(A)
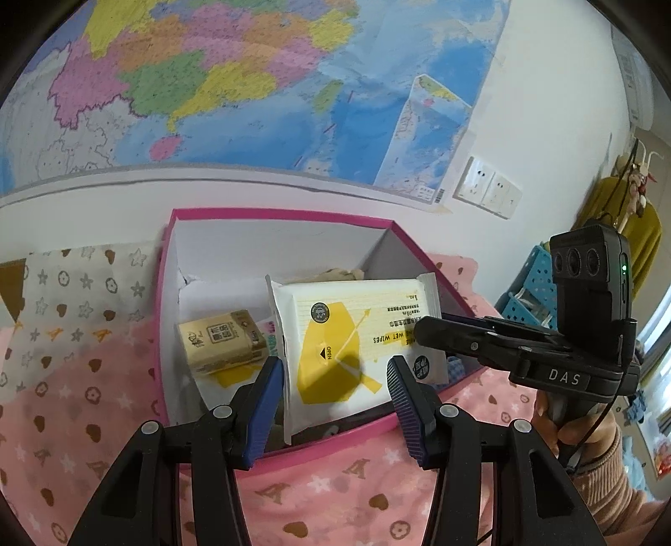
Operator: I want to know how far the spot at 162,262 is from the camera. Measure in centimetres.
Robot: 17.6 cm
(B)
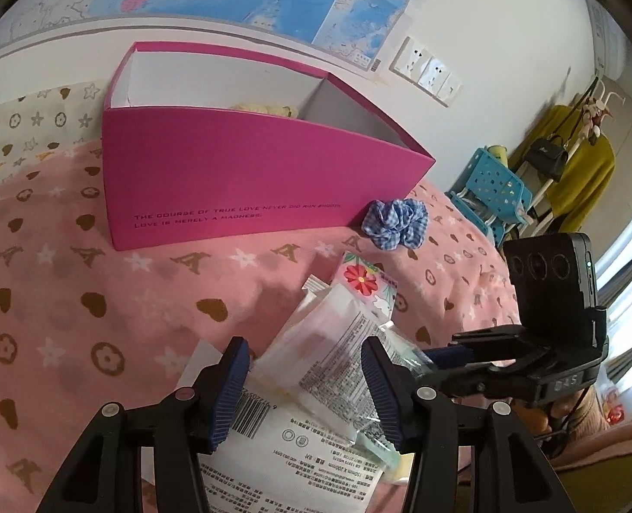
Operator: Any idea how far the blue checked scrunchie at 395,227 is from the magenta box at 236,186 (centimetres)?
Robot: 17.3 cm
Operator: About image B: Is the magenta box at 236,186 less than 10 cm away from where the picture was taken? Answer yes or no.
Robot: no
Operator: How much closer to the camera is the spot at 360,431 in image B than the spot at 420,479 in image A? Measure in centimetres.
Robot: 9.4 cm
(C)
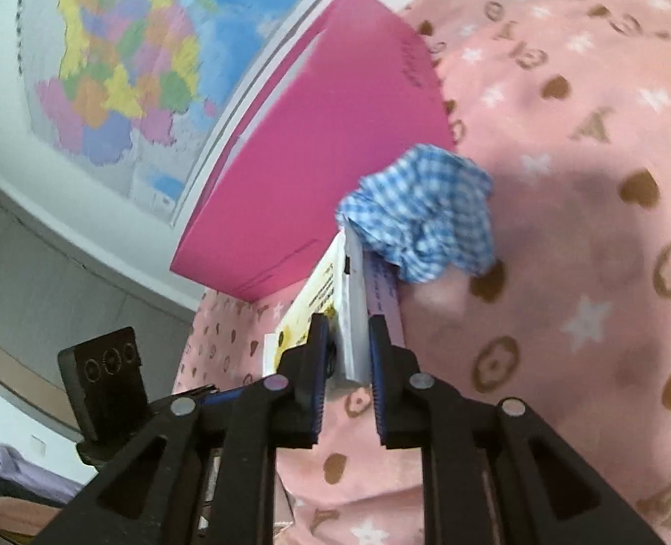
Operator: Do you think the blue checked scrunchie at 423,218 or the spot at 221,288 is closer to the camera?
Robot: the blue checked scrunchie at 423,218
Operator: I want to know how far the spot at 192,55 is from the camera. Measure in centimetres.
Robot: 32.4 cm
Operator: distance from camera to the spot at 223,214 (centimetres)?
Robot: 19.1 cm
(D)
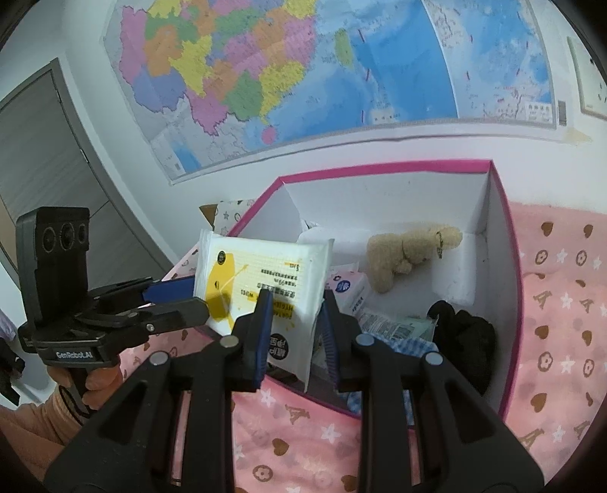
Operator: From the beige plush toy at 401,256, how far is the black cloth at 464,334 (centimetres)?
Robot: 12.2 cm
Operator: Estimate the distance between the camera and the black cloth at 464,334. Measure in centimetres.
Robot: 12.3 cm
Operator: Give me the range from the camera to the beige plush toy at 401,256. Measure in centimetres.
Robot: 23.4 cm
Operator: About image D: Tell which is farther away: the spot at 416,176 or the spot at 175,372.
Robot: the spot at 416,176
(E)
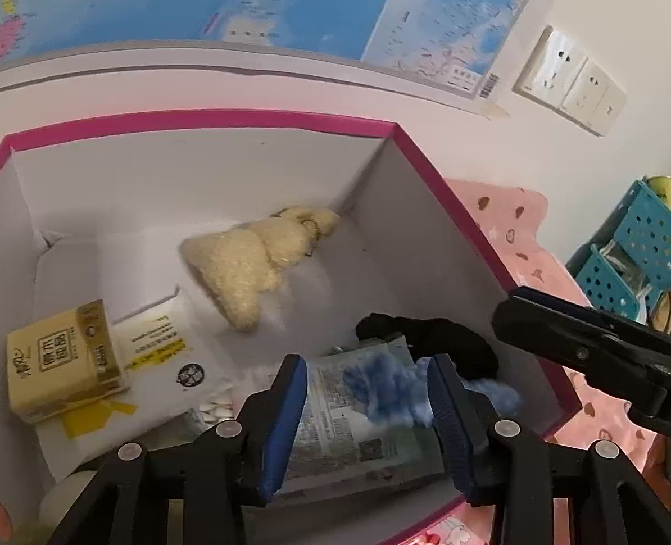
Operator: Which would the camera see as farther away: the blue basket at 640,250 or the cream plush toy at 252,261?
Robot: the blue basket
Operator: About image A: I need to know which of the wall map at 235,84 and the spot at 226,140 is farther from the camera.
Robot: the spot at 226,140
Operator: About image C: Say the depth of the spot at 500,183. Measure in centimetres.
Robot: 13.0 cm
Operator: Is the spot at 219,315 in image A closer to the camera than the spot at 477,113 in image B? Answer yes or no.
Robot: yes
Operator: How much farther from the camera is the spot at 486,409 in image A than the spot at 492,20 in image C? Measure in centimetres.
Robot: 10.7 cm
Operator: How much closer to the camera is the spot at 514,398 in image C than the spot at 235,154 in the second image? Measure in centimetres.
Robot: 7.9 cm
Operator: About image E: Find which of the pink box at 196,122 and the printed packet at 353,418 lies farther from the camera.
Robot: the pink box
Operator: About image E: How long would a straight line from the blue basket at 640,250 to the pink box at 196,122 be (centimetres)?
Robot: 89.6 cm
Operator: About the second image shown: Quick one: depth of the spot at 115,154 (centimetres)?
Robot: 10.0 cm
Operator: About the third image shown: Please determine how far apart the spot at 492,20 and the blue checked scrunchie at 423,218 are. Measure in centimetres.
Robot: 25.9 cm
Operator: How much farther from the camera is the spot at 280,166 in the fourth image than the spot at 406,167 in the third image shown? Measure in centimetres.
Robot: 27.8 cm
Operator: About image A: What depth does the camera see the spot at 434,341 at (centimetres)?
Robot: 14.5 cm
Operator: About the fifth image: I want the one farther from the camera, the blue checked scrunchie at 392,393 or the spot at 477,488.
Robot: the blue checked scrunchie at 392,393
